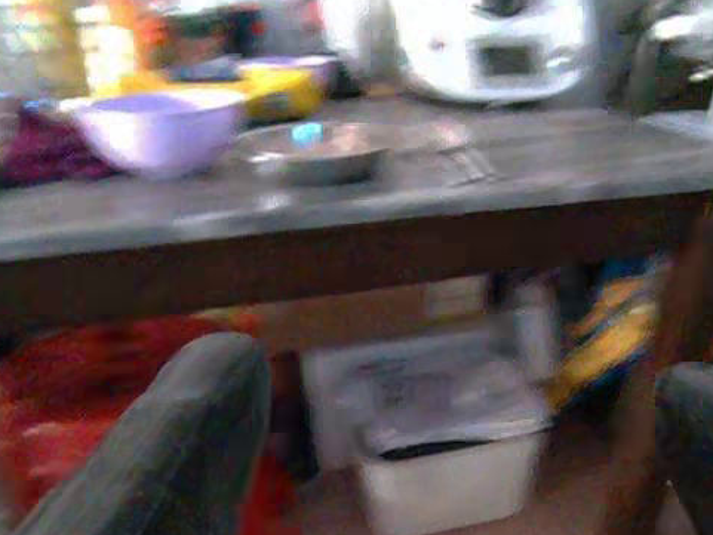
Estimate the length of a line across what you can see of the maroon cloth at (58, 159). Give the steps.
Physical size ≈ 10.0 cm
Edges: (11, 144), (107, 175)
Size in the image = √((107 - 11)² + (175 - 144)²) = 101 px
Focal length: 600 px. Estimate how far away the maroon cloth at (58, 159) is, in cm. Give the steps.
Distance from the camera = focal length · physical size / size in the image = 600 · 10.0 / 101 = 59.4 cm
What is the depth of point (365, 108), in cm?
91.4
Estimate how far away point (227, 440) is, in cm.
8.1
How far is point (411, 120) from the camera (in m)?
0.830
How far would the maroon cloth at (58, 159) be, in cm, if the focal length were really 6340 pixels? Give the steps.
Distance from the camera = focal length · physical size / size in the image = 6340 · 10.0 / 101 = 627.7 cm
